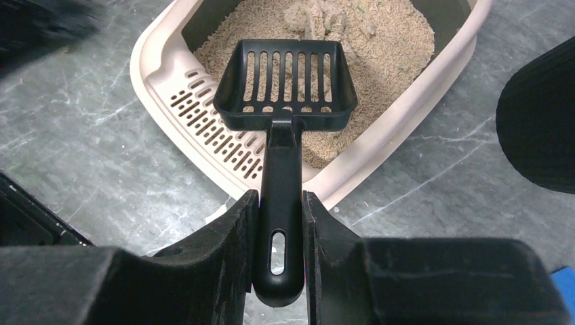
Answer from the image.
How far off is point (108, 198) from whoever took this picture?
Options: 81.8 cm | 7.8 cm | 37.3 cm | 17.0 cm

37.3 cm

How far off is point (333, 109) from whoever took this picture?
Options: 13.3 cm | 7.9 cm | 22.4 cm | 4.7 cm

22.4 cm

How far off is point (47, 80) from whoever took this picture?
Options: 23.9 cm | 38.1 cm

38.1 cm

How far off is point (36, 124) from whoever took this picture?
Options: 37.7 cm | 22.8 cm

37.7 cm

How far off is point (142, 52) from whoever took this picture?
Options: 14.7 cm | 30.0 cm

30.0 cm

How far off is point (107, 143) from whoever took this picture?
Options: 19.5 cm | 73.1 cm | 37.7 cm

37.7 cm

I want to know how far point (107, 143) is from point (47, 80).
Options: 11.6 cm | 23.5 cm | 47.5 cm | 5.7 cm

11.6 cm

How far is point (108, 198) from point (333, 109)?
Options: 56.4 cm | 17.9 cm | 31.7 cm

31.7 cm

